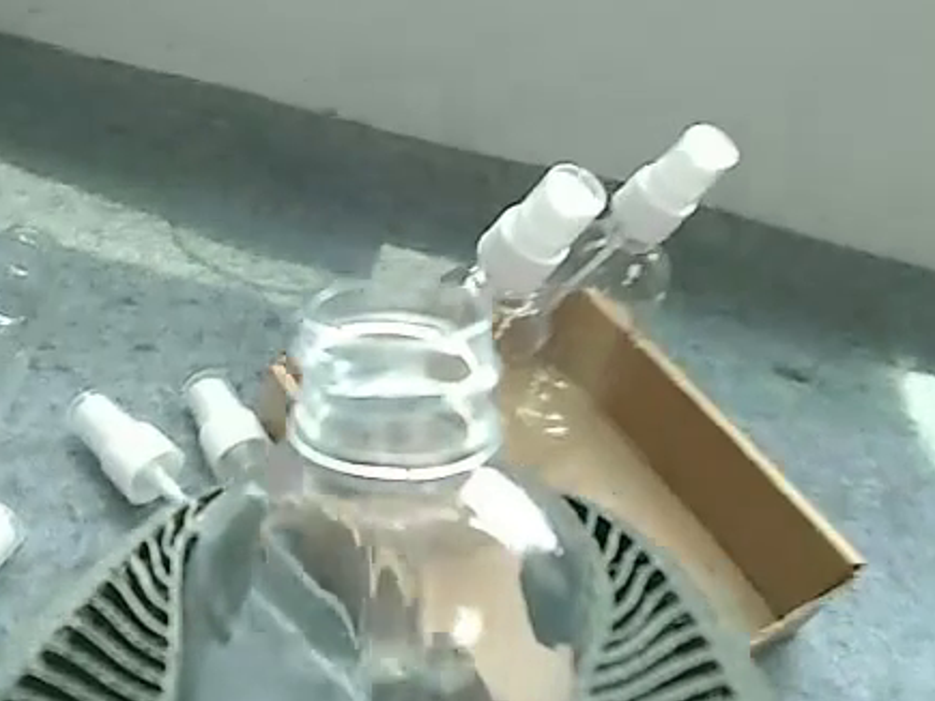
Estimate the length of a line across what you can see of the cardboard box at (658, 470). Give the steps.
Actual span ≈ 12.4 cm
Endpoints: (566, 389), (816, 607)
Apparent span = √((816 - 566)² + (607 - 389)²) = 332 px
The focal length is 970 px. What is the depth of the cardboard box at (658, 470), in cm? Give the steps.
Distance = focal length · actual span / apparent span = 970 · 12.4 / 332 = 36.2 cm
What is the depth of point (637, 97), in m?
0.53
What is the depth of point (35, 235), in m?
0.41
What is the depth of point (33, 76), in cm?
48.8
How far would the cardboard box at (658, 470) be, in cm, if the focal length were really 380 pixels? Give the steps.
Distance = focal length · actual span / apparent span = 380 · 12.4 / 332 = 14.2 cm
